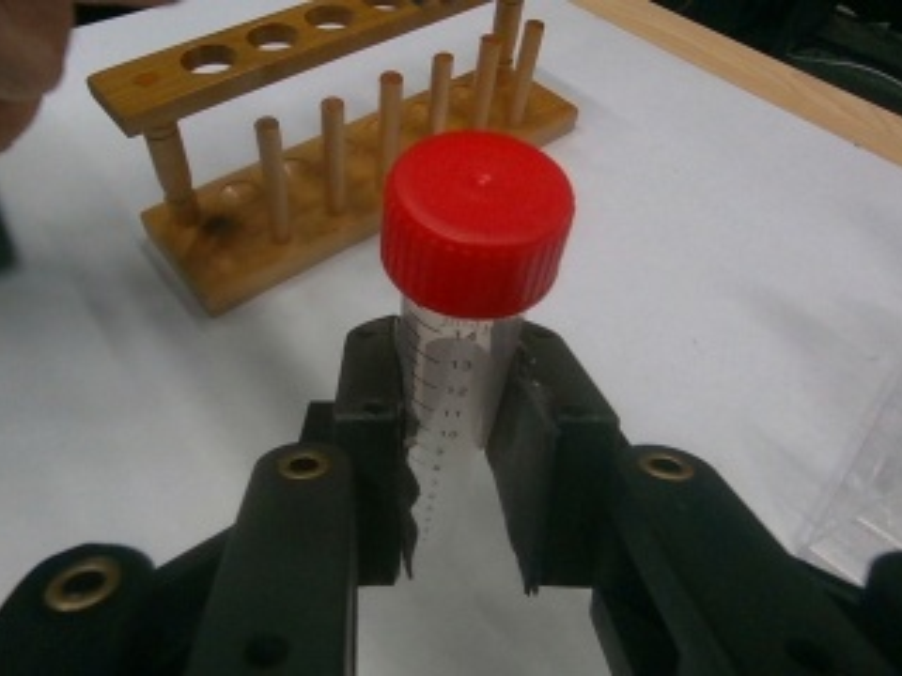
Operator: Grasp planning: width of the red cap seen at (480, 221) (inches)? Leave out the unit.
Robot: 0.6
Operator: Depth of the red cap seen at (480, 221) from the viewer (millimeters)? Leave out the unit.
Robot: 52
